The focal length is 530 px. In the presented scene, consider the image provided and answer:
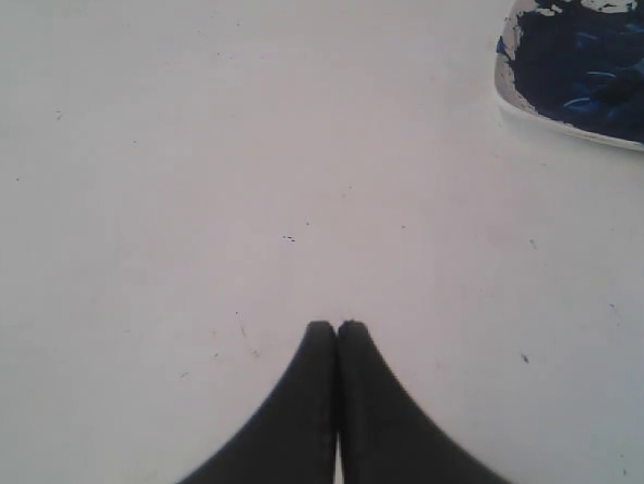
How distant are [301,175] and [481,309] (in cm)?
15.8

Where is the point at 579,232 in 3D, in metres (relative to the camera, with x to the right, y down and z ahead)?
(0.153, -0.006, 0.317)

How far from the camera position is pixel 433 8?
0.537m

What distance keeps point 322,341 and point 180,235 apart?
257 mm

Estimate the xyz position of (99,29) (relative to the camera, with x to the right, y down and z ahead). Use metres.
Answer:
(-0.238, -0.227, 0.569)

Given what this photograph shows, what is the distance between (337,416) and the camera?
0.310 ft

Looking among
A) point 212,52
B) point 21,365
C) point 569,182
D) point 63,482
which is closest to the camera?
point 63,482

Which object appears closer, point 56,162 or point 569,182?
point 569,182

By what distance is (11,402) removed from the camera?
275mm

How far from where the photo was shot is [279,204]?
35.7cm

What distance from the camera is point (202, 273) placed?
0.321 meters

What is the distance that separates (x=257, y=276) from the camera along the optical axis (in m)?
0.315

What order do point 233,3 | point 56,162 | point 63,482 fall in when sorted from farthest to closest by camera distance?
point 233,3
point 56,162
point 63,482

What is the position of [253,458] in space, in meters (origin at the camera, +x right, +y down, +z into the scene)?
(-0.009, 0.027, 0.069)

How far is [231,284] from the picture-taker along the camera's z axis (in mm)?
313

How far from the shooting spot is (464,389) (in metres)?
0.256

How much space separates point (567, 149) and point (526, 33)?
0.150 metres

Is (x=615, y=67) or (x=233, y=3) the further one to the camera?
(x=233, y=3)

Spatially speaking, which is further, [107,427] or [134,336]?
[134,336]

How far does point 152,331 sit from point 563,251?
23.6 centimetres

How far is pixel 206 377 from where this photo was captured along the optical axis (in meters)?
0.274

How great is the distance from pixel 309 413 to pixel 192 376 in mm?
208

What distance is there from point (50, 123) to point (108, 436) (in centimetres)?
30.0
